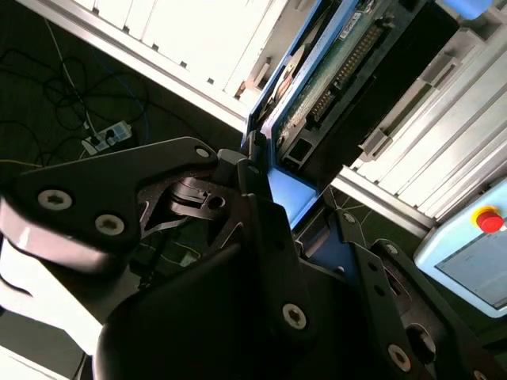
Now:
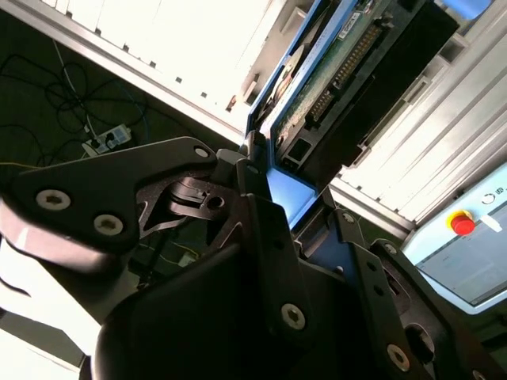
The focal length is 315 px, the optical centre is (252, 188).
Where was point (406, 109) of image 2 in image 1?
[431, 95]
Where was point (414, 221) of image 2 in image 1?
[435, 218]
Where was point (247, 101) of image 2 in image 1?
[258, 86]
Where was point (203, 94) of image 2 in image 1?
[210, 80]
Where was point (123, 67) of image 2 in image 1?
[123, 51]
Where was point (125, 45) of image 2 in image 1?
[125, 26]
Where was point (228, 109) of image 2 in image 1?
[236, 97]
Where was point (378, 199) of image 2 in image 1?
[396, 195]
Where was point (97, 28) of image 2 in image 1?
[94, 7]
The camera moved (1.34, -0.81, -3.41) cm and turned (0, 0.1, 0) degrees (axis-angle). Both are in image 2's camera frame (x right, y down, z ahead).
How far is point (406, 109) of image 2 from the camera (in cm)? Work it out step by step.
In image 1: (431, 95)
Lens distortion: small
Corrected for the turn = (431, 95) rotated by (0, -0.1, 0) degrees = (430, 95)
Disparity in x = 430 - 406 = 24 px
Pixels from centre = 430 - 252 = 178 px
Depth = (focal length × move right - pixels from centre × move ahead) / disparity = (315 × 1.34 - 178 × (-3.41)) / 24 = (422.1 - (-606.98)) / 24 = 1029.08 / 24 = 42.9 cm
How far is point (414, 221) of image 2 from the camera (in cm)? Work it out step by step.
In image 1: (435, 218)
Lens distortion: small
Corrected for the turn = (435, 218) rotated by (0, -0.1, 0) degrees = (434, 218)
Disparity in x = 434 - 414 = 20 px
Pixels from centre = 434 - 252 = 182 px
Depth = (focal length × move right - pixels from centre × move ahead) / disparity = (315 × 1.34 - 182 × (-3.41)) / 20 = (422.1 - (-620.62)) / 20 = 1042.72 / 20 = 52.1 cm
